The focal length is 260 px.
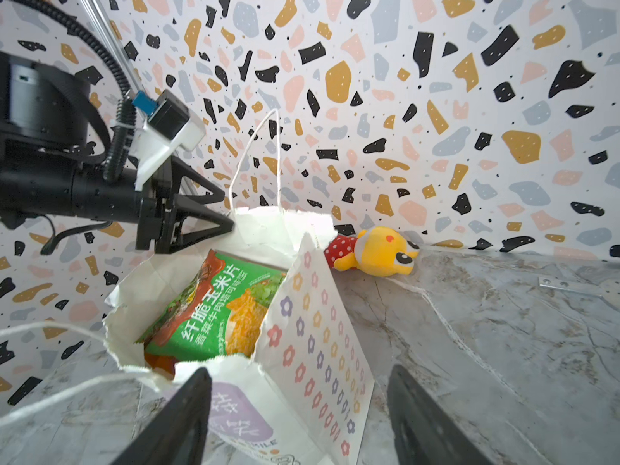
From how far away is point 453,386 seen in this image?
1.147 ft

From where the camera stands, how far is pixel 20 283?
552 mm

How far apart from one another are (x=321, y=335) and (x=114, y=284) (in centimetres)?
73.8

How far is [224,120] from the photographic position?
65.9 centimetres

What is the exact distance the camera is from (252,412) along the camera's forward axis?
0.578 ft

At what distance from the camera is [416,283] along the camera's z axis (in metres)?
0.497

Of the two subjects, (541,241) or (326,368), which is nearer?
(326,368)

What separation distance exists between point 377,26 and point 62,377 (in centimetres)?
87.8

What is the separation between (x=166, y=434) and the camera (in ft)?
0.206

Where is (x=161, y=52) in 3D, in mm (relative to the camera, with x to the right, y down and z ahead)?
(-367, -414, 623)

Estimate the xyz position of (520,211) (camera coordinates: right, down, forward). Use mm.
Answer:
(376, -36, 480)

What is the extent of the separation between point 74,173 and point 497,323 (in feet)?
1.829

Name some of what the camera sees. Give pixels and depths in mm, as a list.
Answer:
- green packet [211,317]: 234 mm
- yellow plush toy [377,249]: 483 mm

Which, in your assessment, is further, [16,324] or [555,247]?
[16,324]

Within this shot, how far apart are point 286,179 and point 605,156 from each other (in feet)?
1.872

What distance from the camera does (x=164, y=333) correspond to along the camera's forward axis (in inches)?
9.41

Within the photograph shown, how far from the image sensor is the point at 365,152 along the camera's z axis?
0.548 m

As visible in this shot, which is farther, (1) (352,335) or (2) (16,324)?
(2) (16,324)
